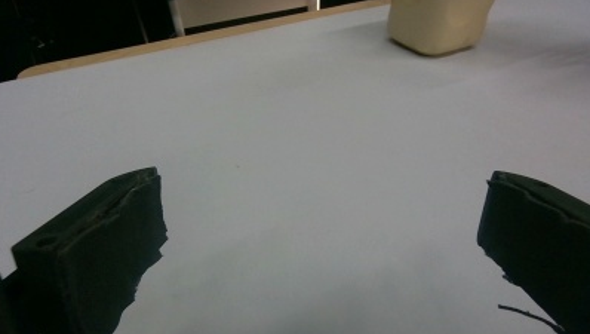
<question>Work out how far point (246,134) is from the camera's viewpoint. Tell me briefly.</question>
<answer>Depth: 24.9 centimetres.</answer>
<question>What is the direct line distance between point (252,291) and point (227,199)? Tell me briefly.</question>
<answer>Close to 6.4 centimetres.</answer>
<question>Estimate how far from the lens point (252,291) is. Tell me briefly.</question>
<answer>Somewhere near 15.2 centimetres.</answer>
